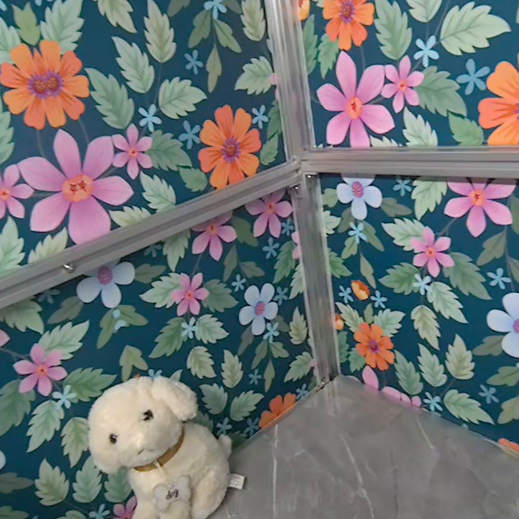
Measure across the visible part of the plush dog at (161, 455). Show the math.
Actual size ≈ 22.7 cm
Edge pixels: (110, 387), (207, 517)
Size in pixels = sqrt((207 - 110)^2 + (517 - 387)^2) = 162 px
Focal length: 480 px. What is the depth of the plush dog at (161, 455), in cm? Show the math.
Distance from the camera = focal length * actual size / size in pixels = 480 * 22.7 / 162 = 67.3 cm
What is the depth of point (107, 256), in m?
0.640
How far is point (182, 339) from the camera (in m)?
0.776
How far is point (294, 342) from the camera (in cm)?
93.4
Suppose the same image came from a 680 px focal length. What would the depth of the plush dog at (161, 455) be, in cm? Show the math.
Distance from the camera = focal length * actual size / size in pixels = 680 * 22.7 / 162 = 95.3 cm
